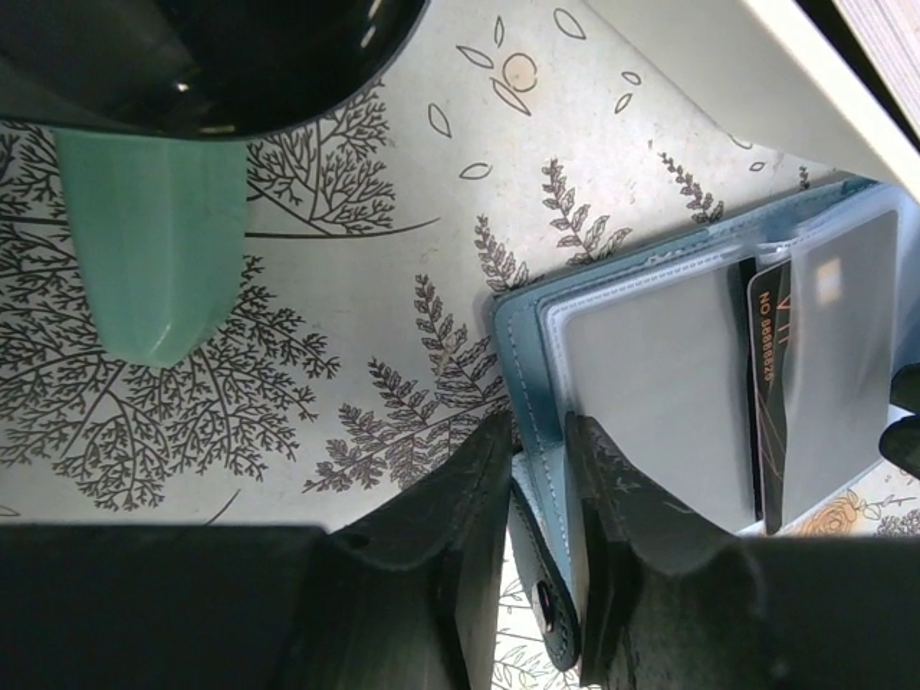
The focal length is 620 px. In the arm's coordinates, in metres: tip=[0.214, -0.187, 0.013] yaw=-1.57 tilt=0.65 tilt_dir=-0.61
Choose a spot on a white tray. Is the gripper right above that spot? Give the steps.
White tray: pixel (871, 137)
Where the gripper would land: (537, 425)
Gap right in the picture ≈ 0.028 m
Gap up in the picture ≈ 0.068 m
Picture right, in the arm's axes = (cos(yaw), sin(yaw)) = (cos(-1.57), sin(-1.57)) = (0.001, -1.000)
Picture up, in the arm's axes = (-sin(yaw), cos(yaw)) = (1.000, 0.001)
Move = gap right · picture right + gap up · picture up = 0.028 · (0.001, -1.000) + 0.068 · (1.000, 0.001) = (0.068, -0.028) m
Goal = tip + move = (0.214, -0.187) + (0.068, -0.028) = (0.282, -0.215) m
Distance to move = √(0.068² + (-0.028)²) = 0.074 m
Lined up (within 0.02 m)? 0.074 ≥ 0.02, so no
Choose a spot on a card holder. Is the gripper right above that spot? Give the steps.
Card holder: pixel (521, 374)
Where the gripper would land: (537, 425)
Gap right in the picture ≈ -0.003 m
Gap up in the picture ≈ 0.014 m
Picture right, in the arm's axes = (cos(yaw), sin(yaw)) = (cos(-1.57), sin(-1.57)) = (0.001, -1.000)
Picture up, in the arm's axes = (-sin(yaw), cos(yaw)) = (1.000, 0.001)
Move = gap right · picture right + gap up · picture up = -0.003 · (0.001, -1.000) + 0.014 · (1.000, 0.001) = (0.014, 0.003) m
Goal = tip + move = (0.214, -0.187) + (0.014, 0.003) = (0.228, -0.184) m
Distance to move = √(0.014² + 0.003²) = 0.014 m
Lined up (within 0.02 m)? 0.014 < 0.02, so yes
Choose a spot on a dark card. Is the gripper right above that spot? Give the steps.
Dark card: pixel (771, 401)
Where the gripper would land: (537, 425)
Gap right in the picture ≈ 0.067 m
Gap up in the picture ≈ -0.002 m
Picture right, in the arm's axes = (cos(yaw), sin(yaw)) = (cos(-1.57), sin(-1.57)) = (0.001, -1.000)
Picture up, in the arm's axes = (-sin(yaw), cos(yaw)) = (1.000, 0.001)
Move = gap right · picture right + gap up · picture up = 0.067 · (0.001, -1.000) + (-0.002) · (1.000, 0.001) = (-0.002, -0.067) m
Goal = tip + move = (0.214, -0.187) + (-0.002, -0.067) = (0.212, -0.254) m
Distance to move = √((-0.002)² + (-0.067)²) = 0.067 m
Lined up (within 0.02 m)? 0.067 ≥ 0.02, so no
